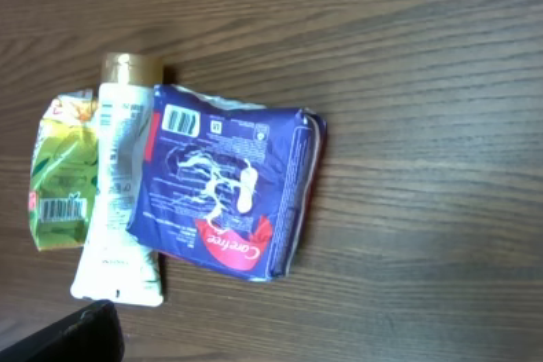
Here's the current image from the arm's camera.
Operator: From the tips of the fingers, how far forward along the approach axis is the barcode @ [58, 209]? Measure in cm. Format: JSON
Robot: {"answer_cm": 24.3}
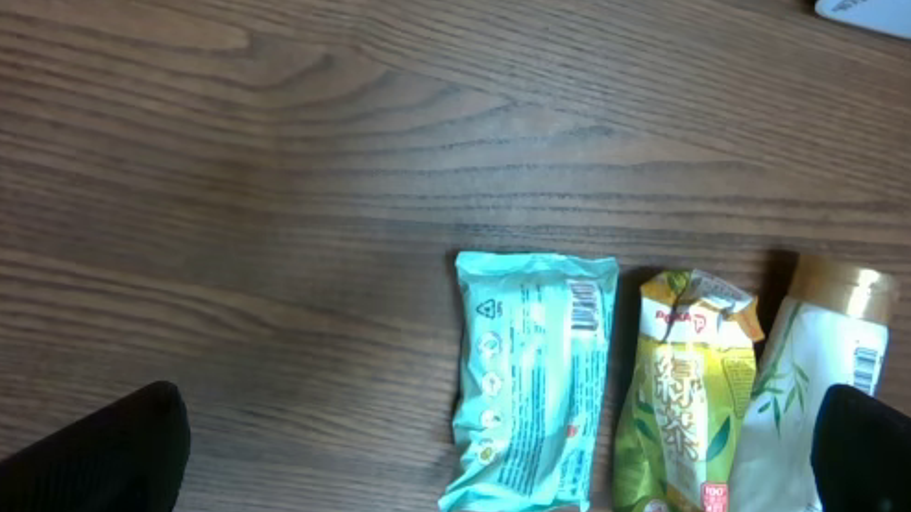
Operator: From the tips of the fingers, how far forward along the approach axis is the mint-green packet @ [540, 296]? Measure in cm. Format: JSON
Robot: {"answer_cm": 17.0}
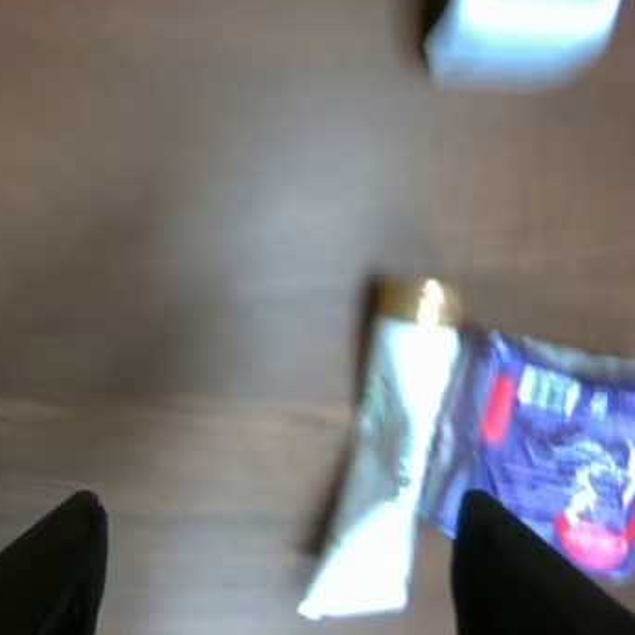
Operator: From the tips of the fingers, how far forward along the approach axis is the crinkled purple foil snack packet? Measure in cm. Format: JSON
Robot: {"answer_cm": 20.4}
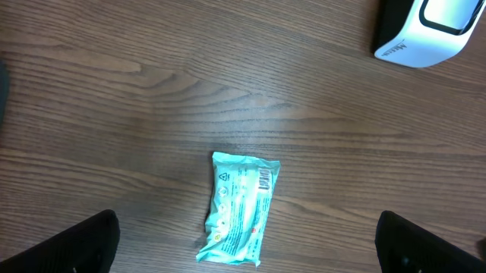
Operator: From the tips of the fingers, how far forward along the approach axis is the teal packet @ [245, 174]? Measure in cm. Format: JSON
Robot: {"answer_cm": 16.8}
